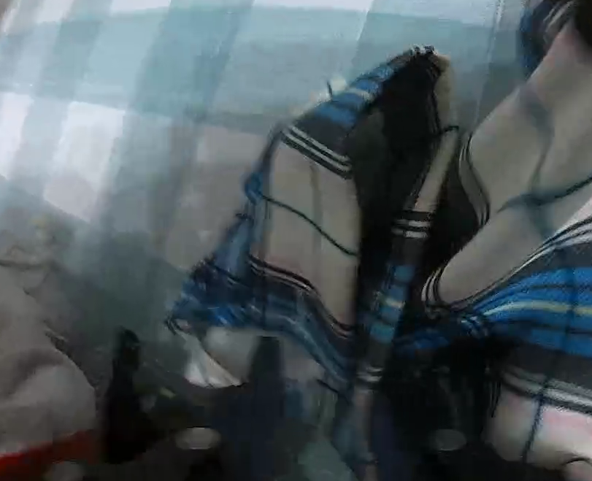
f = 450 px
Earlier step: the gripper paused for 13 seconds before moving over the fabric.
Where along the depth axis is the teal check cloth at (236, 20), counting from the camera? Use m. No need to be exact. 0.23
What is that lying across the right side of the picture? A crumpled plaid cloth
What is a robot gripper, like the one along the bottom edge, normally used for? Grasping and moving things
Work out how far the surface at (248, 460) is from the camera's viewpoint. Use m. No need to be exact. 0.08
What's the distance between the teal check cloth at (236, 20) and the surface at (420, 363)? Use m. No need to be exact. 0.21
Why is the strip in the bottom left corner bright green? It isn't green; it's red
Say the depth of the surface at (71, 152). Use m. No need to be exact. 0.28
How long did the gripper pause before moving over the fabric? 13 seconds
